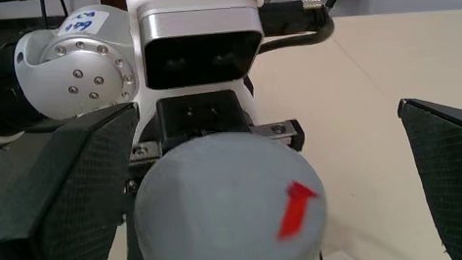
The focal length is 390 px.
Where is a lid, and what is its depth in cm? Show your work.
Position in the image: (226, 202)
Edge pixels: (135, 217), (324, 217)
Apparent size = 324 - 135 = 189 px
Physical size ≈ 4.3 cm
Depth = focal length * physical size / apparent size = 390 * 4.3 / 189 = 8.9 cm
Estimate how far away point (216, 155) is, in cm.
9.5
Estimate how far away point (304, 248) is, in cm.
7.8
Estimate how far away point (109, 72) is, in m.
0.222
